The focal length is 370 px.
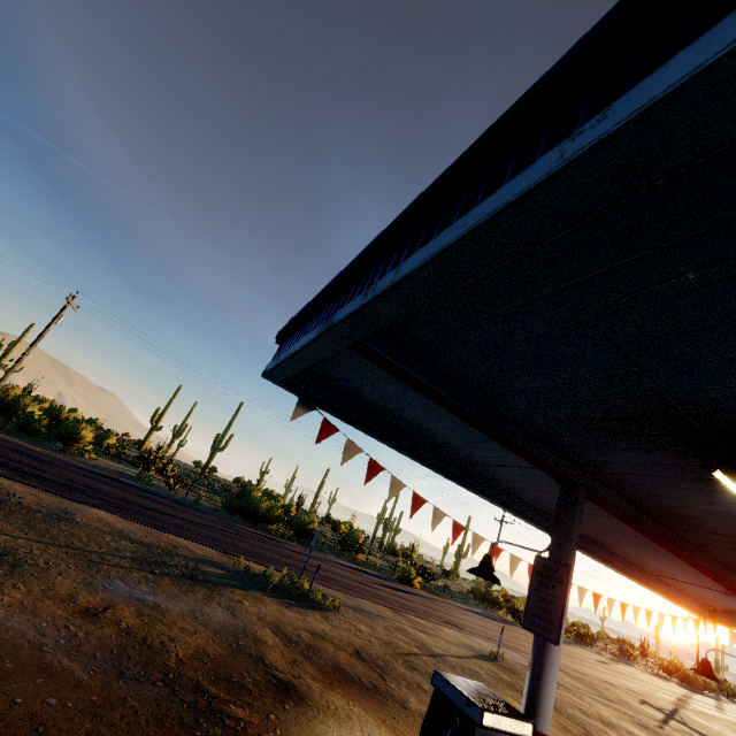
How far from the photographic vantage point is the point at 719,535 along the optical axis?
15.9 ft

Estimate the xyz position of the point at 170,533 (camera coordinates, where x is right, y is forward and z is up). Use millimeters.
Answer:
(-6138, 11453, -5136)

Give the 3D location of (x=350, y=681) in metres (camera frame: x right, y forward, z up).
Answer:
(-0.33, 6.91, -5.88)

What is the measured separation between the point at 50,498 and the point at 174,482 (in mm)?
12845

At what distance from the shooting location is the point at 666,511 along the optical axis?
4801mm

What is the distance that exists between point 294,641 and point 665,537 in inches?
275

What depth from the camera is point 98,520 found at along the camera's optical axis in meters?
9.82

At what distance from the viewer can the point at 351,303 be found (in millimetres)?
3021

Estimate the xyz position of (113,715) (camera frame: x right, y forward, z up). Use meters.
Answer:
(-2.65, 3.83, -3.62)

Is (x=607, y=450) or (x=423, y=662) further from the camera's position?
(x=423, y=662)

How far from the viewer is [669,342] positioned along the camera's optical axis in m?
2.27

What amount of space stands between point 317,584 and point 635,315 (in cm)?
1424

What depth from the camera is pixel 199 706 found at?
14.8 ft

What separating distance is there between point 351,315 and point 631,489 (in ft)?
14.1

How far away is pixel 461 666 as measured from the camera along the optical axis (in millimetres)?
10898

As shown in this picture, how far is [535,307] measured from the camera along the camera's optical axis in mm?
2453

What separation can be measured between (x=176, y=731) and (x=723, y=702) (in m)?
65.6

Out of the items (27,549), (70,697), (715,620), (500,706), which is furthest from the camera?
(715,620)

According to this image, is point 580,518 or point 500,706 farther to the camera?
point 580,518

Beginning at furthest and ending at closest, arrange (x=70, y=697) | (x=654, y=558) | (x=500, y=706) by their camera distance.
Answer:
(x=654, y=558) → (x=70, y=697) → (x=500, y=706)

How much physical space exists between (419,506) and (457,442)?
1.37 metres

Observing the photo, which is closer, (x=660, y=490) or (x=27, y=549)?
(x=660, y=490)

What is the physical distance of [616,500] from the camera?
4.86m
